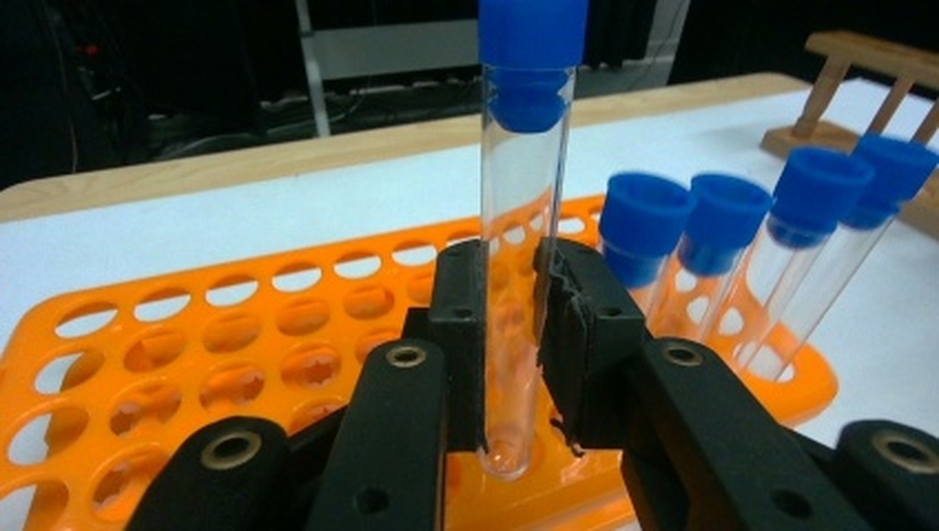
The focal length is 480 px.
(1) Grasp planning: width of the test tube located at <649, 204>?
Solution: About 14 millimeters
(2) Estimate how far from the lens the test tube located at <649, 204> is.
Solution: About 88 millimeters
(3) Need to know the nearer one: the brown wooden test-tube rack located at <849, 49> or the blue cap located at <731, 206>.
Solution: The blue cap
